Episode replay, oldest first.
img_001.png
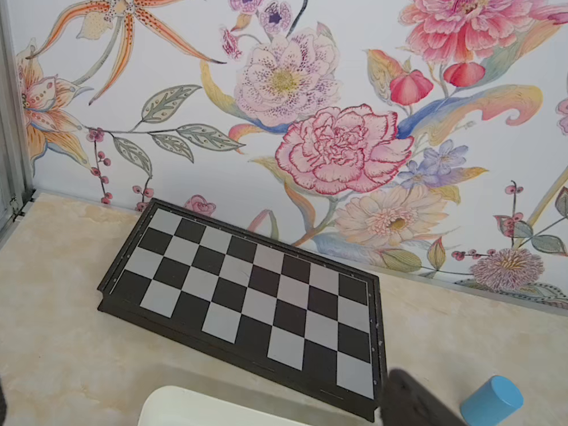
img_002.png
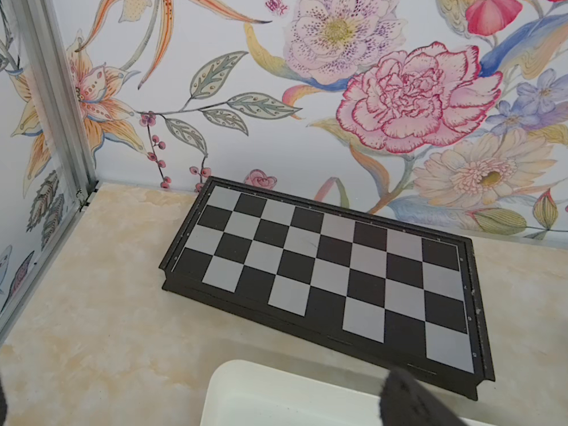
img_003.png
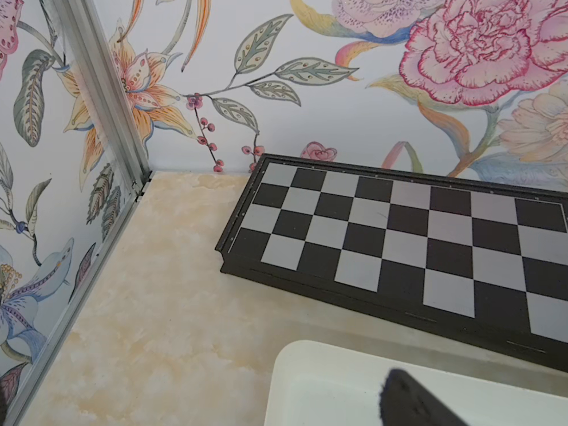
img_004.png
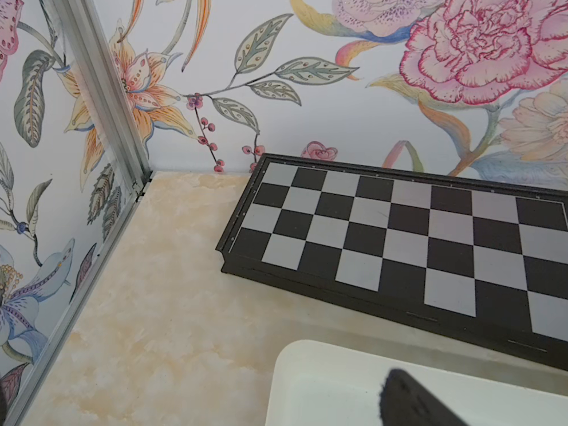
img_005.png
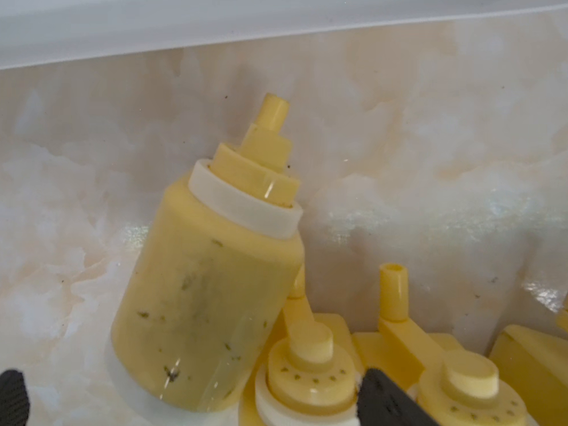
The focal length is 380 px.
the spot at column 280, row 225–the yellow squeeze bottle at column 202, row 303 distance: 0.03 metres
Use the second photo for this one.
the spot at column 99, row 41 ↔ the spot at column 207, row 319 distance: 0.34 metres
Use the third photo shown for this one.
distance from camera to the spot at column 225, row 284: 0.42 metres
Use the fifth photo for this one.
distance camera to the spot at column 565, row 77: 0.18 metres
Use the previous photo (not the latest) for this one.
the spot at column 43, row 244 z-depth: 0.41 metres
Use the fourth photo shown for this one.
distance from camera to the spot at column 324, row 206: 0.44 metres
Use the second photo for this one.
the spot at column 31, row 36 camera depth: 0.39 metres
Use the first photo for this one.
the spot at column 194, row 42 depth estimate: 0.41 metres
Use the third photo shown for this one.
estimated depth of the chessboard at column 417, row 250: 0.40 metres
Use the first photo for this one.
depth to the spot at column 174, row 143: 0.50 metres
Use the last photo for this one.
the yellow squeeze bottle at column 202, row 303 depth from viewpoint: 0.10 metres
